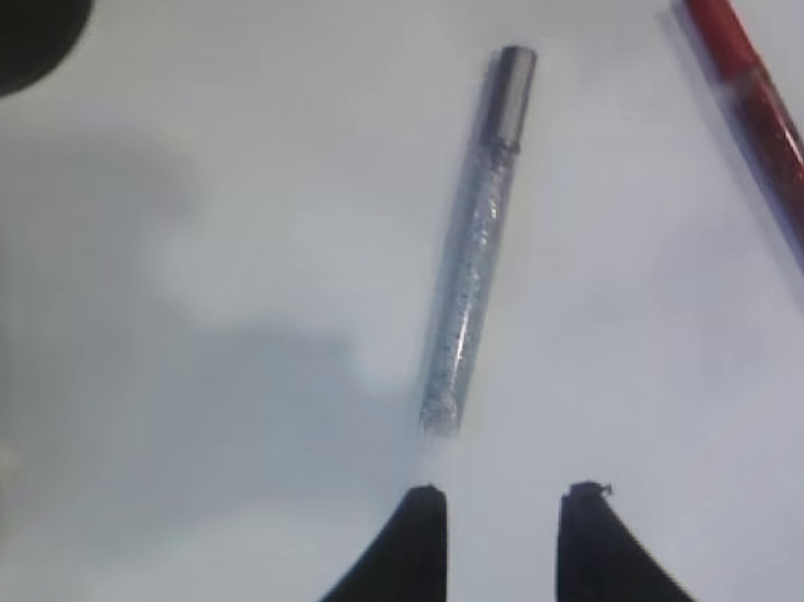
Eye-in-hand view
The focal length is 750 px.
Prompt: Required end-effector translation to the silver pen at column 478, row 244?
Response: The arm brings its fingertips to the silver pen at column 478, row 244 by translating the gripper 0.007 m to the left, 0.013 m up and 0.144 m forward.

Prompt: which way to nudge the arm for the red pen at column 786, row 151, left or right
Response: The red pen at column 786, row 151 lies to the gripper's right.

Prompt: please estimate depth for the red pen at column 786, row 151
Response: Along the camera's viewing axis, the red pen at column 786, row 151 is 0.246 m out.

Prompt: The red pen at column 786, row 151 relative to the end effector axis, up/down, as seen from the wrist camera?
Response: Viewed through the wrist-mounted camera, the red pen at column 786, row 151 is displaced vertically from the gripper's boresight by 0.042 m up.

